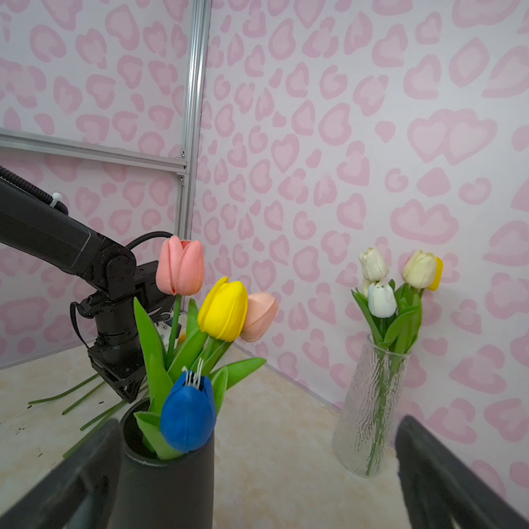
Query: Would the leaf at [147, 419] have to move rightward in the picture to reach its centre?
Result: yes
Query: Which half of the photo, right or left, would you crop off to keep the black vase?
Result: right
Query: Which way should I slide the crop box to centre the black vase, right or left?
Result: left
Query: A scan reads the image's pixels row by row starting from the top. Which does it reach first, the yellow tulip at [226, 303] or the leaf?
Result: the yellow tulip
